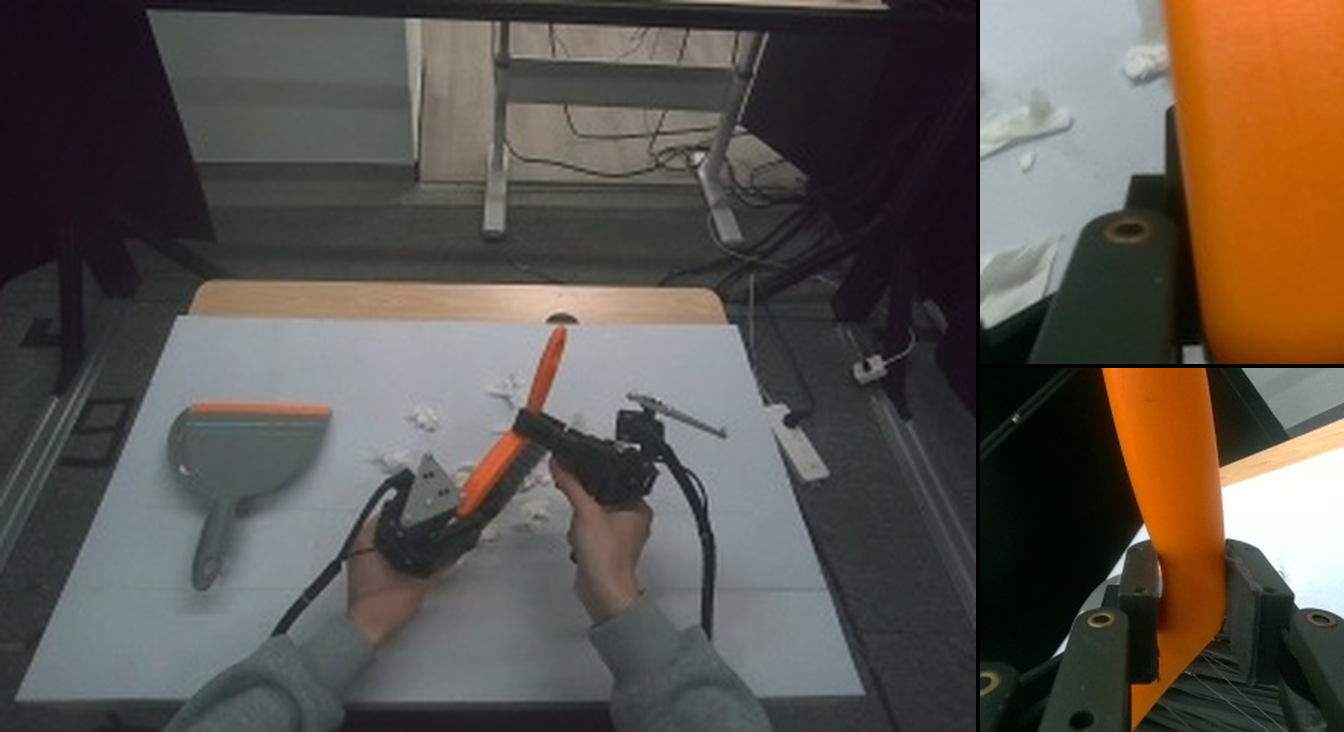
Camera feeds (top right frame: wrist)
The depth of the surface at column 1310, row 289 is 67 millimetres.
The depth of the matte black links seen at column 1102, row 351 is 62 millimetres.
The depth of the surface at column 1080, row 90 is 265 millimetres.
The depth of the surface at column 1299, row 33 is 80 millimetres.
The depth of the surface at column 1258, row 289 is 68 millimetres.
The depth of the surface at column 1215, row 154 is 75 millimetres.
